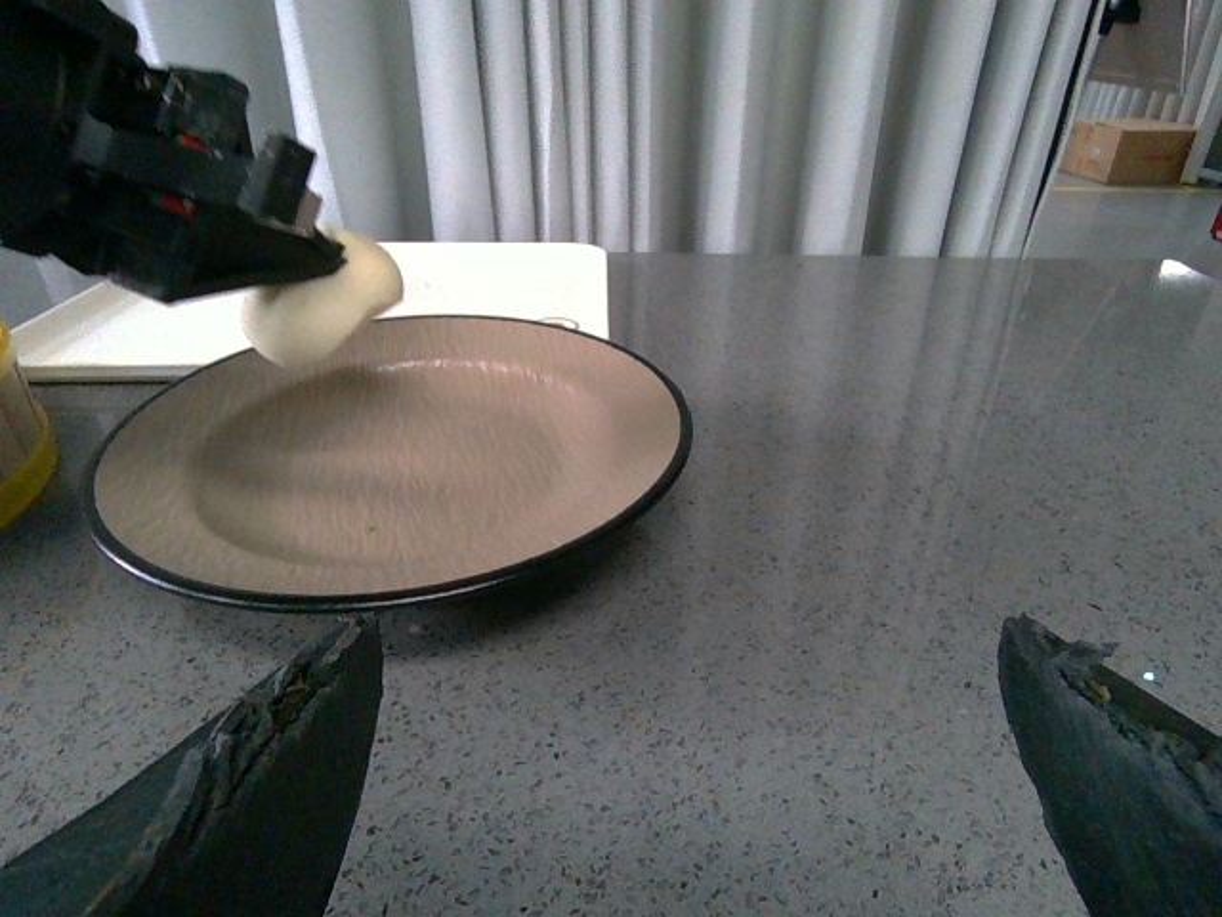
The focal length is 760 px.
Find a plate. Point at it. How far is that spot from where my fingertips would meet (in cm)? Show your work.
Where the fingertips would meet: pixel (671, 638), depth ≈ 10.0 cm
Plate: pixel (451, 453), depth ≈ 33.2 cm
Ahead = object depth − fingertip depth = 33.2 − 10.0 = 23.2 cm
Right of the fingertips ≈ -7.8 cm
Down from the fingertips ≈ -2.9 cm
Distance = √(ahead² + right² + down²) = √(23.2² + (-7.8)² + (-2.9)²) = 24.6 cm
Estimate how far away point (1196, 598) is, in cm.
28.7
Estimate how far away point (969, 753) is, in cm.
22.3
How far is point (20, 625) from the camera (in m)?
0.27
